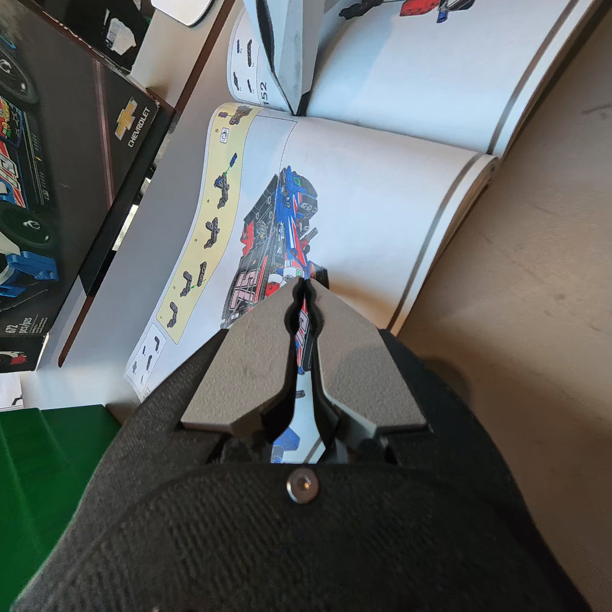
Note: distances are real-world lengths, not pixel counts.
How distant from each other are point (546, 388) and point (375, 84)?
149mm

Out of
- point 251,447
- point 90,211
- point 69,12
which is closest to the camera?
point 251,447

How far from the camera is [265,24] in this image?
0.400ft

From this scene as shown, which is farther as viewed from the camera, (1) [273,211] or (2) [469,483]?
(1) [273,211]

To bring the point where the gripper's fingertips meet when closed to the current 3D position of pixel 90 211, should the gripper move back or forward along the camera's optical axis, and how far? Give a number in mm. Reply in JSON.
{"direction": "forward", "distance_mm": 164}

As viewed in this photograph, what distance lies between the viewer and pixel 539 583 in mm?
40

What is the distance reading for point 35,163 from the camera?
261 millimetres

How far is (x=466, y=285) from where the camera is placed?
0.11 m

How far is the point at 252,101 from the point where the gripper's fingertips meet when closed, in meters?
0.14

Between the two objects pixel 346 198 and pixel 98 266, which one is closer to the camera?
pixel 346 198

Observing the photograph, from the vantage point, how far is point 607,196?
0.308 feet

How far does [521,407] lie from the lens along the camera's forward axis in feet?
0.33

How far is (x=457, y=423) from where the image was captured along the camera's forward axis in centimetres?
6.5

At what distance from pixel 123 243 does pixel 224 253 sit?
0.19 m

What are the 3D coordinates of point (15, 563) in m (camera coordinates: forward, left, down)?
(0.127, 0.143, 0.127)

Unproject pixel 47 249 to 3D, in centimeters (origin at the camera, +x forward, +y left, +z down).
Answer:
(32.0, 32.1, -7.0)

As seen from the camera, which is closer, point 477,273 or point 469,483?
point 469,483

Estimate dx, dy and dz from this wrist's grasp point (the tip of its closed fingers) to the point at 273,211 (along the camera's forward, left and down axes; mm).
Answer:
(11, 21, -45)

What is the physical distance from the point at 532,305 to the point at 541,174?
54mm

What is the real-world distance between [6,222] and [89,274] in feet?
0.29

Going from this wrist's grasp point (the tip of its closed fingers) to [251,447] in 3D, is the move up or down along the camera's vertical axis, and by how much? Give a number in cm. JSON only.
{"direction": "down", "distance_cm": 5.3}

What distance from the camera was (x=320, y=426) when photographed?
0.444ft

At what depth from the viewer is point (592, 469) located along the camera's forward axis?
0.290 ft

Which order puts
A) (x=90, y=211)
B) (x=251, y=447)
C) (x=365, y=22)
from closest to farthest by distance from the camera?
(x=251, y=447) < (x=365, y=22) < (x=90, y=211)

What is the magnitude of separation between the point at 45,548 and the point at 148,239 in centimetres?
24.1

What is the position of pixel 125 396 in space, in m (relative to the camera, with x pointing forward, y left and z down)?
(0.261, 0.184, 0.092)
